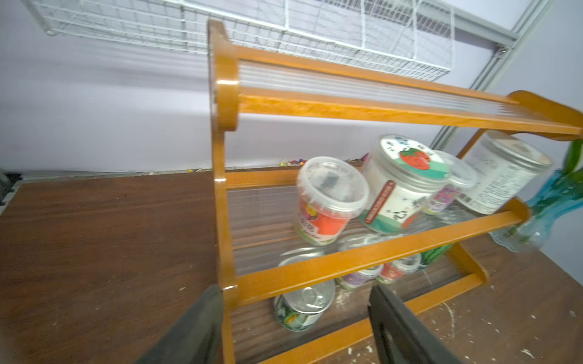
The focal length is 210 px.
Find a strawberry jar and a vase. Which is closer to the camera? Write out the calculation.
Strawberry jar: at (405, 172), depth ≈ 20.1 cm
Vase: at (521, 238), depth ≈ 49.4 cm
Comparison: 20.1 < 49.4
Closer: strawberry jar
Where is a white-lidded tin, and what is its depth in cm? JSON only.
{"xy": [507, 162], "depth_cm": 28.1}
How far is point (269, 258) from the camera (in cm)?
19.4
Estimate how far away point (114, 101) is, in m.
0.36
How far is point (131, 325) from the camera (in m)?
0.26
